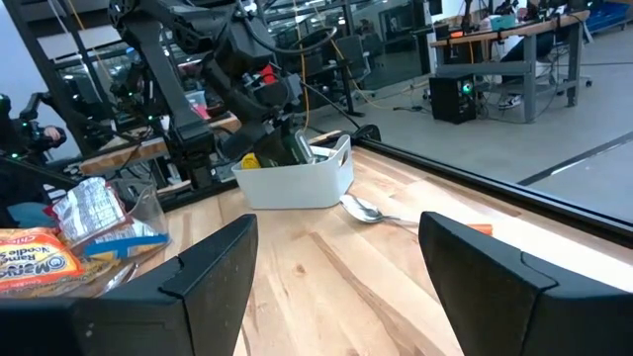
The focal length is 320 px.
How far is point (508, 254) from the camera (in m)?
0.075
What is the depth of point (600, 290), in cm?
6.0
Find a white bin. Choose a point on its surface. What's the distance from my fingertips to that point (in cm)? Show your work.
Where the fingertips would meet: pixel (346, 232), depth ≈ 10.9 cm
White bin: pixel (307, 186), depth ≈ 51.2 cm
Ahead = object depth - fingertip depth = 51.2 - 10.9 = 40.3 cm
Right of the fingertips ≈ -2.3 cm
Down from the fingertips ≈ -0.4 cm
Straight-line distance = √(ahead² + right² + down²) = √(40.3² + (-2.3)² + (-0.4)²) = 40.4 cm
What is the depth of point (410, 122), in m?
4.044
